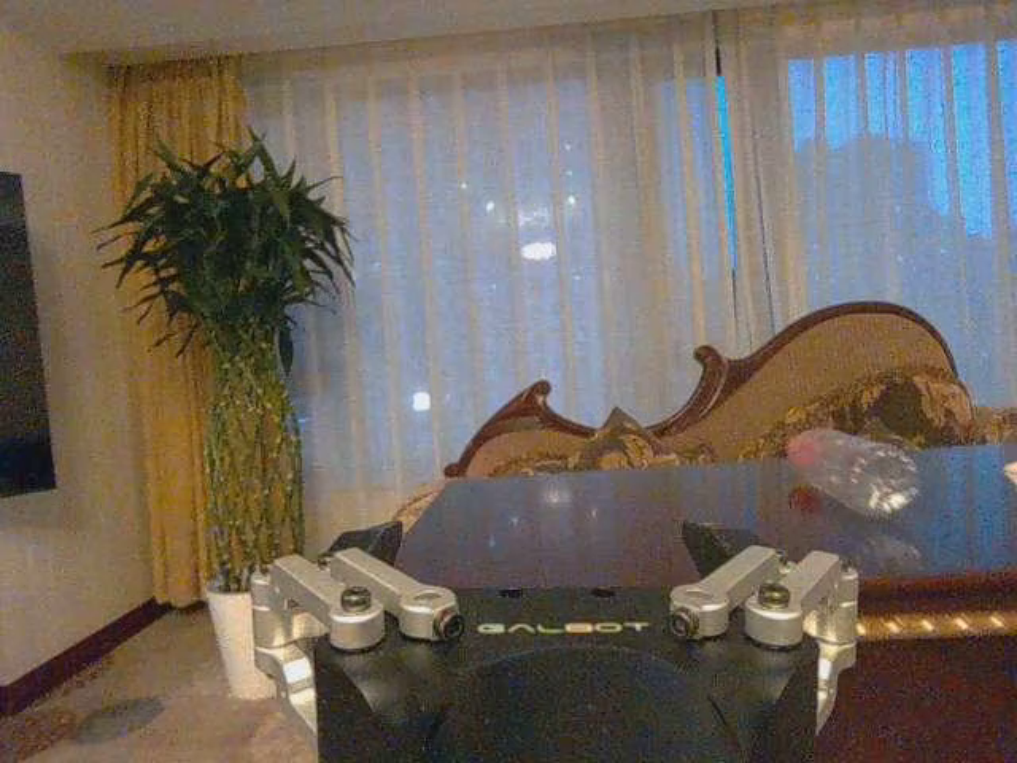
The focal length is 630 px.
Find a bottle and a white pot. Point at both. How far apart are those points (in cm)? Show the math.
Bottle: at (870, 476), depth ~ 55.0 cm
White pot: at (231, 608), depth ~ 192.5 cm
Difference in the image plane ~ 132.5 cm
Depth difference = 192.5 - 55.0 = 137.5 cm
Total distance = sqrt(difference in the image plane**2 + depth difference**2) = sqrt(132.5**2 + 137.5**2) = 191.0 cm
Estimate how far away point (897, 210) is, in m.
2.707
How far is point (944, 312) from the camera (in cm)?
270.4
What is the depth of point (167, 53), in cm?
251.4
